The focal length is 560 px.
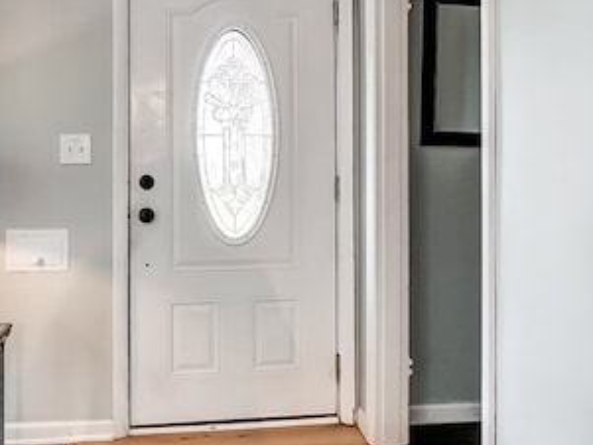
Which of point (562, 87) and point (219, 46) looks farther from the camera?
point (219, 46)

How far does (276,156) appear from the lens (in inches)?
93.6

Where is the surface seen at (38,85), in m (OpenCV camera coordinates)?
(-1.05, -0.55, 2.13)

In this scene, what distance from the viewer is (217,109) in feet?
7.60

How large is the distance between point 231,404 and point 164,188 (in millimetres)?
966

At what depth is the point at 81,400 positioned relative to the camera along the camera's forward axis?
7.38 ft

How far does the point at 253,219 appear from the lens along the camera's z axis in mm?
2383

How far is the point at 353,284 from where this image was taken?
2.45 m

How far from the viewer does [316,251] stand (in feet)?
8.04

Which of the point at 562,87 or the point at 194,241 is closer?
the point at 562,87

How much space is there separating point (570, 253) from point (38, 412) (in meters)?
2.02

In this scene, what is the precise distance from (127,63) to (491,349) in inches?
66.2

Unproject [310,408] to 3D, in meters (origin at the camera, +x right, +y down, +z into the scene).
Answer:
(0.05, 0.80, 2.50)

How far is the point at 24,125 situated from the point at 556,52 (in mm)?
1869

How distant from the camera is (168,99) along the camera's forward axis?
88.7 inches

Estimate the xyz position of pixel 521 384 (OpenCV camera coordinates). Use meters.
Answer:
(0.51, 0.37, 1.39)

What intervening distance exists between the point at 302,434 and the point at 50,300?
1.18 m

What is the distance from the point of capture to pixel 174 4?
88.1 inches

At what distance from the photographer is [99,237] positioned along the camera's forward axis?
2223mm

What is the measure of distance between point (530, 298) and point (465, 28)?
149 centimetres

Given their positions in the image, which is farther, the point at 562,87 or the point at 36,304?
the point at 36,304
